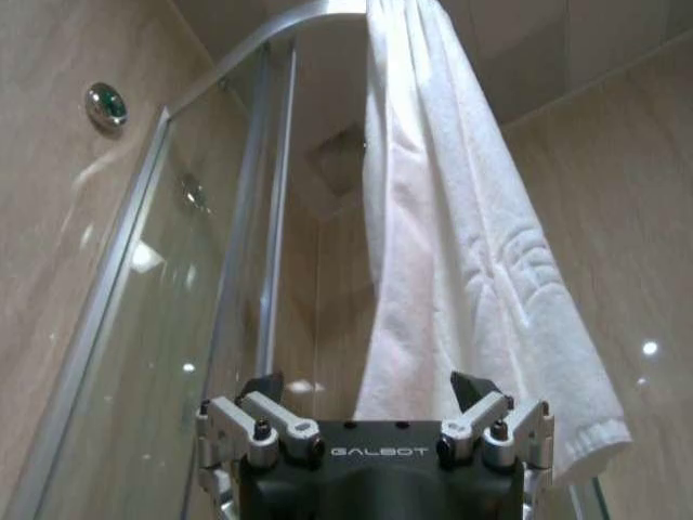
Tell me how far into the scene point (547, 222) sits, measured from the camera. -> I'd say 121 centimeters.
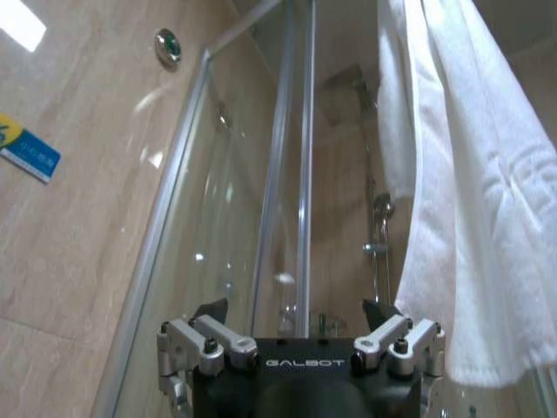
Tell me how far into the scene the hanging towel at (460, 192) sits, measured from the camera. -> I'd say 43 centimeters.
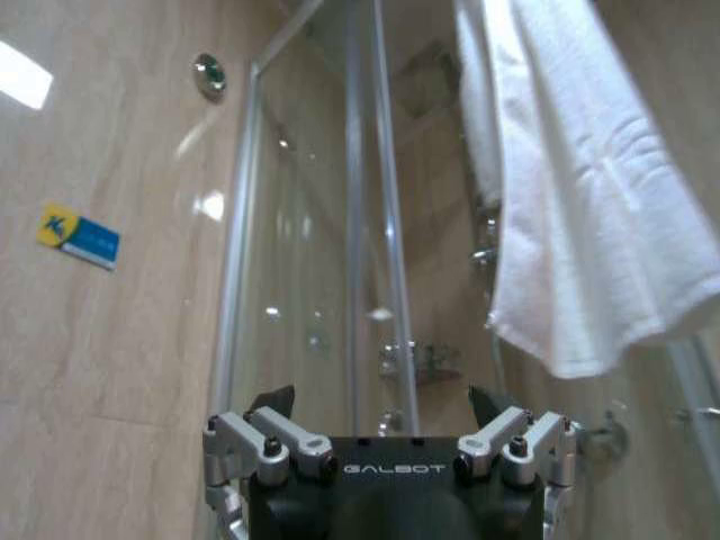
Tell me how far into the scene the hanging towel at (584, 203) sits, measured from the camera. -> I'd say 48 centimeters.
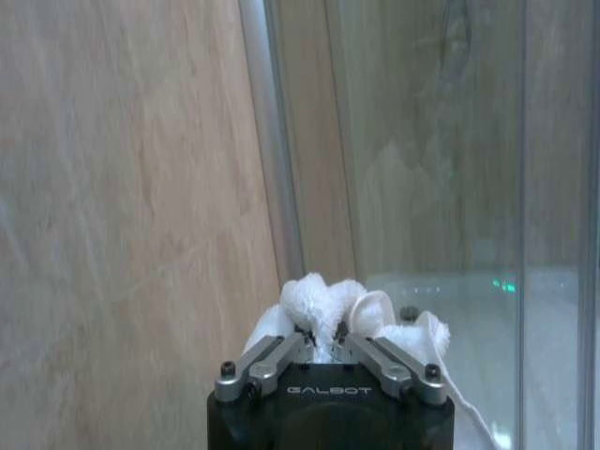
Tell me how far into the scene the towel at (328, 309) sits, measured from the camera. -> I'd say 18 centimeters.
